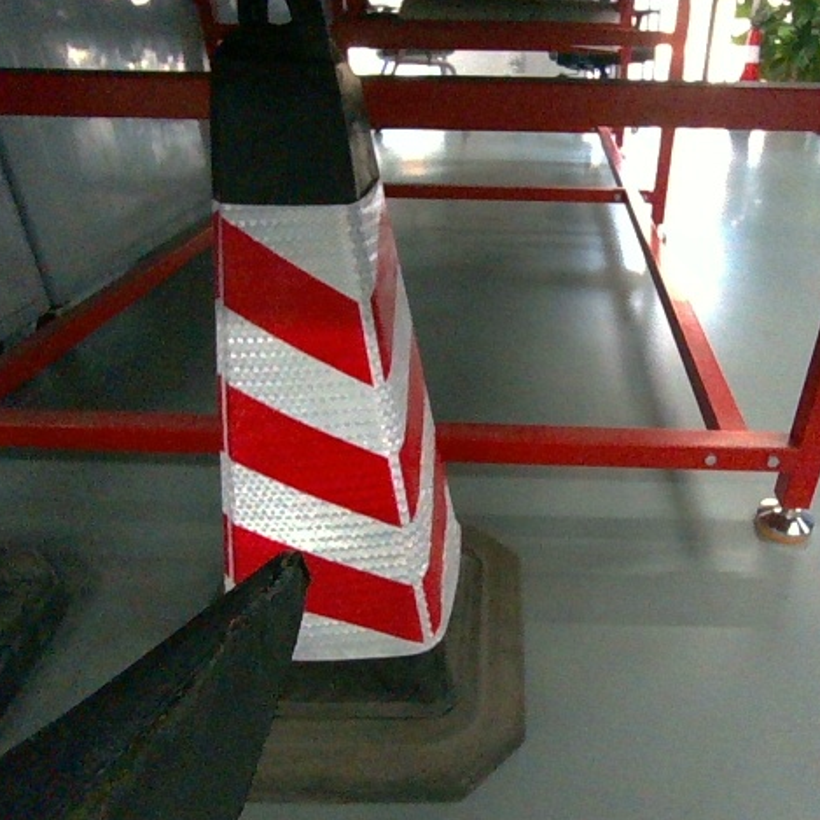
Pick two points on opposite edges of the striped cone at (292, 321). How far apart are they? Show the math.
Actual size ≈ 16.3 cm
Opposite edges: (217, 325), (409, 316)
Apparent size = sqrt((409 - 217)^2 + (325 - 316)^2) = 192 px
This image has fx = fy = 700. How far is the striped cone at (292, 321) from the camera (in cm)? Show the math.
Depth = focal length * actual size / apparent size = 700 * 16.3 / 192 = 59.4 cm
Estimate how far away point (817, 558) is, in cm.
94.2
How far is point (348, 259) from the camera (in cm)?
51.8
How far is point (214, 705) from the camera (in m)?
0.076
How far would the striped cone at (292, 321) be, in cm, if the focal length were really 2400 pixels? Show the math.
Depth = focal length * actual size / apparent size = 2400 * 16.3 / 192 = 203.8 cm
